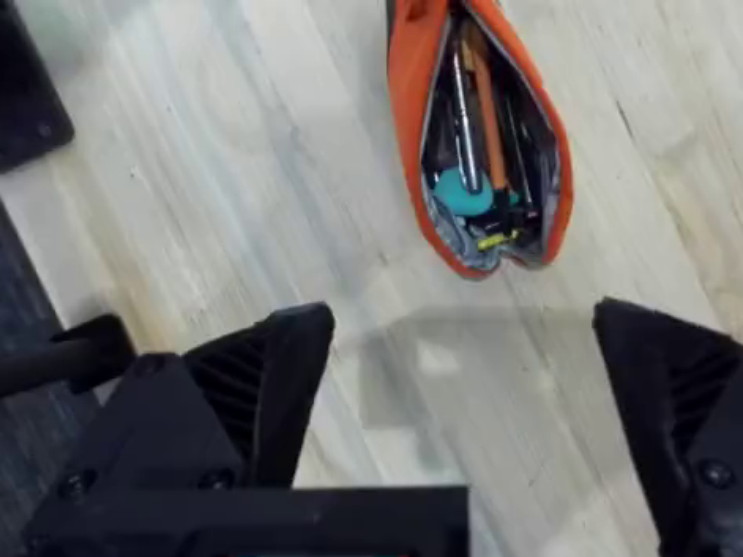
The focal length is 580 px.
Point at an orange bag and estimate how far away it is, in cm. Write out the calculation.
Position in the image: (444, 30)
Opposite edges: (400, 146), (555, 115)
Apparent span = sqrt((555 - 400)**2 + (146 - 115)**2) = 158 px
Physical span ~ 9.3 cm
Distance from the camera = focal length * physical span / apparent span = 580 * 9.3 / 158 = 34.1 cm
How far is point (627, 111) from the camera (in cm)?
43.6
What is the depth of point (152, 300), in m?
0.43
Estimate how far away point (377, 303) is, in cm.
43.5
